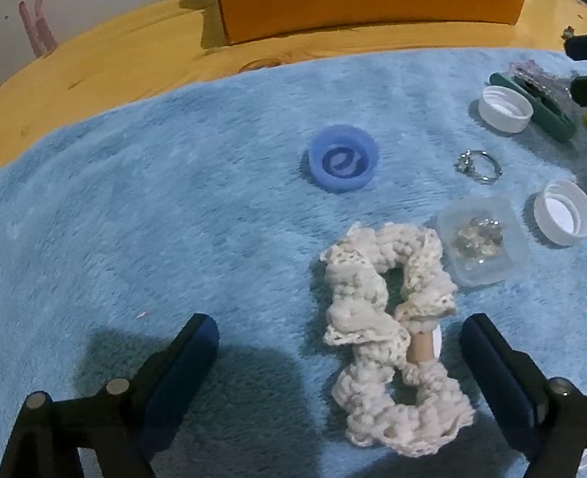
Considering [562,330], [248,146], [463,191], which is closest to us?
[562,330]

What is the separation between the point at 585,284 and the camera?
0.352 feet

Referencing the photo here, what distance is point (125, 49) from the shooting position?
245 millimetres

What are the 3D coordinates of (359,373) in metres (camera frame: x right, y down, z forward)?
(0.019, 0.041, 0.095)

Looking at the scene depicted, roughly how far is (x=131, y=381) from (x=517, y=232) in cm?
15.6

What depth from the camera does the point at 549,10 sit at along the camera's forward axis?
0.256 m

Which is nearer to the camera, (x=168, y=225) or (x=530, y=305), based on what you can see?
(x=530, y=305)

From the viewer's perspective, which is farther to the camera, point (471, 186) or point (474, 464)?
point (471, 186)

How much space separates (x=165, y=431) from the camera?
75 mm

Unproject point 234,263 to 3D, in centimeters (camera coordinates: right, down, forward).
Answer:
(-2.4, 1.0, 13.2)

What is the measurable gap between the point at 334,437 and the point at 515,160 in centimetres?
15.5

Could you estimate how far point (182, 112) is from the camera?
0.177m

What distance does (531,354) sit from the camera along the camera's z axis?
0.100 metres

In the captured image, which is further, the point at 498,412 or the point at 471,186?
the point at 471,186

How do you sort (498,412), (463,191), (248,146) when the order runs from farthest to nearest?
(248,146) → (463,191) → (498,412)

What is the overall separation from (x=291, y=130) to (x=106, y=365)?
0.140m

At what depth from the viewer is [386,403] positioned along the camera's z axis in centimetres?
8.6

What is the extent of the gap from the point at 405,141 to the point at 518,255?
0.253 ft

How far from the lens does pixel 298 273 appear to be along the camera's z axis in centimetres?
12.7

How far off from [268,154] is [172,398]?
115 mm

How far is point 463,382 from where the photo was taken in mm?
101

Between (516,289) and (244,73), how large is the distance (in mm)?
191

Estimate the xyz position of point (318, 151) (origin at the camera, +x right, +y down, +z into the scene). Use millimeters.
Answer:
(11, -40, 150)
